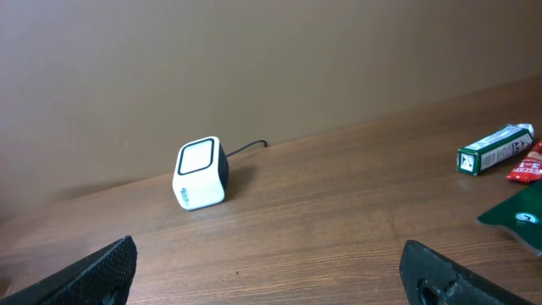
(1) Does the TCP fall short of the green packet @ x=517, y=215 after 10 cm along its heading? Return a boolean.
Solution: true
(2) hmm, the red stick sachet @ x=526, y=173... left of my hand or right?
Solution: right
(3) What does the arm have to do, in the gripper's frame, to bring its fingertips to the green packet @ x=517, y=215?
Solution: right 24.5 cm, then down 9.9 cm, then forward 14.9 cm
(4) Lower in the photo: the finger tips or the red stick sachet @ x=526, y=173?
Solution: the finger tips
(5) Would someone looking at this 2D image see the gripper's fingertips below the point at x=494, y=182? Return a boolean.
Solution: true
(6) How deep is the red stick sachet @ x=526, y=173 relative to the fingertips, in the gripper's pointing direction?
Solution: 20.6 cm
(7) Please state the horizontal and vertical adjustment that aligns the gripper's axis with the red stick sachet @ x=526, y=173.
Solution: right 29.6 cm, then down 8.2 cm
